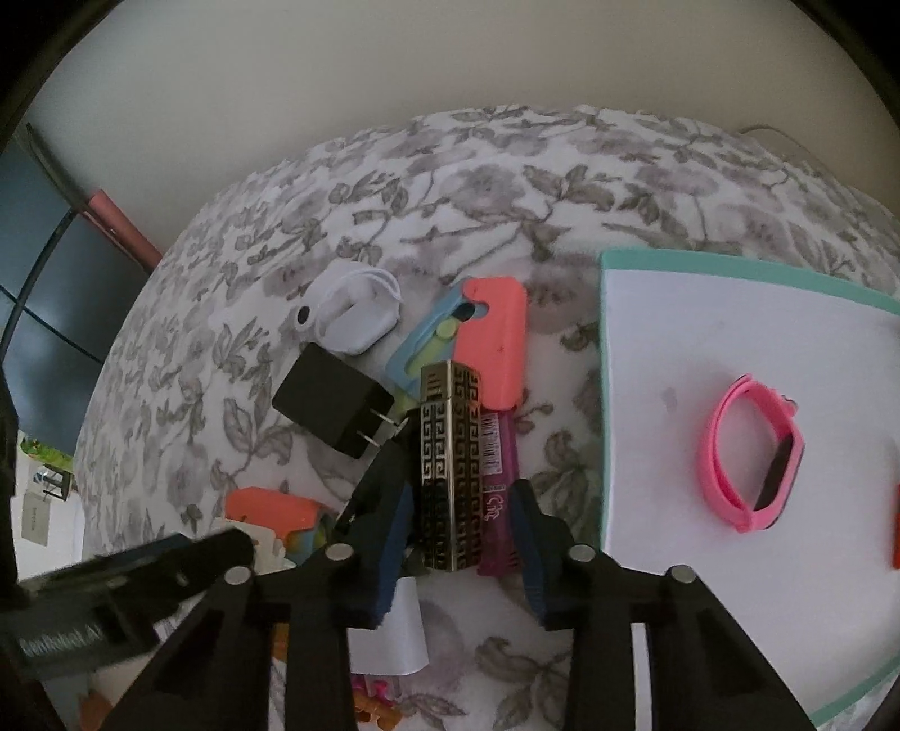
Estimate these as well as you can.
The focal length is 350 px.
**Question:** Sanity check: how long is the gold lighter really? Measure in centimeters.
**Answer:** Around 7.9 cm

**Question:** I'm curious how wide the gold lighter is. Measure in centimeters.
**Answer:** Around 2.3 cm

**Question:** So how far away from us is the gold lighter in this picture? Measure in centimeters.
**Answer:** Around 12.8 cm

